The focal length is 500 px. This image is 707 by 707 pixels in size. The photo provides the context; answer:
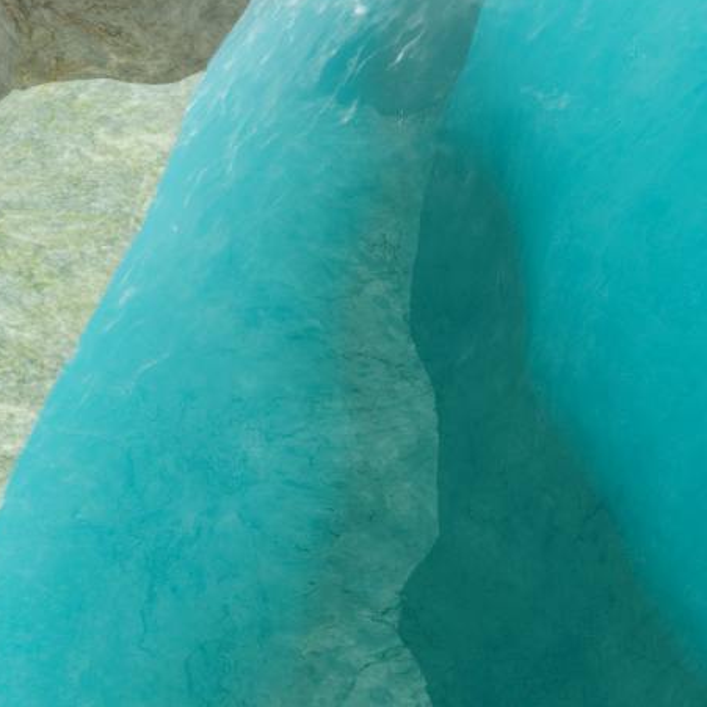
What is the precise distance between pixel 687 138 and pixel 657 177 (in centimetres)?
58

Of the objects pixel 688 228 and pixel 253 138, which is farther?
pixel 253 138

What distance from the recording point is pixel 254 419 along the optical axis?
1227cm

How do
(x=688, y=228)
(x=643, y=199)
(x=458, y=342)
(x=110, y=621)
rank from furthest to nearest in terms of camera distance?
1. (x=458, y=342)
2. (x=110, y=621)
3. (x=643, y=199)
4. (x=688, y=228)

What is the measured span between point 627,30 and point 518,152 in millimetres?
3685

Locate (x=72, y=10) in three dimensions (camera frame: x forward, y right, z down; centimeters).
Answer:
(2070, -1023, -1244)

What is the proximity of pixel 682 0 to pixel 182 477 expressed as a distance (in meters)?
13.0

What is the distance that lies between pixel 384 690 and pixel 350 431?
19.9 ft

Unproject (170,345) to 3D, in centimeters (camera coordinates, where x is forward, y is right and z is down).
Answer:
(1405, -493, -13)

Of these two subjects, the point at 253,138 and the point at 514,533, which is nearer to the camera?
the point at 514,533

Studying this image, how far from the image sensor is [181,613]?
1052cm

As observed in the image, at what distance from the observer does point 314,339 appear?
14355mm

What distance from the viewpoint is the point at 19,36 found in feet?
67.3

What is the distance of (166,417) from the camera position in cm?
1311

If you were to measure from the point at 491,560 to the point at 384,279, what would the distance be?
908 cm

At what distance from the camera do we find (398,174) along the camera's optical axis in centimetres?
1777

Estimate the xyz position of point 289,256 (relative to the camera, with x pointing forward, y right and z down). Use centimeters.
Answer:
(1549, -186, -279)

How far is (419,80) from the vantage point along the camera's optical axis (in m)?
21.6

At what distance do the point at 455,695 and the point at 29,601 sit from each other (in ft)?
32.9

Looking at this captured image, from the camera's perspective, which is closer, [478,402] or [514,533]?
[514,533]

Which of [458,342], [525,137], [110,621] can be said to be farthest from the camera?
[458,342]

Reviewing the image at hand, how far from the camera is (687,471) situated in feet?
20.5

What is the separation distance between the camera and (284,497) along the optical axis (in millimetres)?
11181
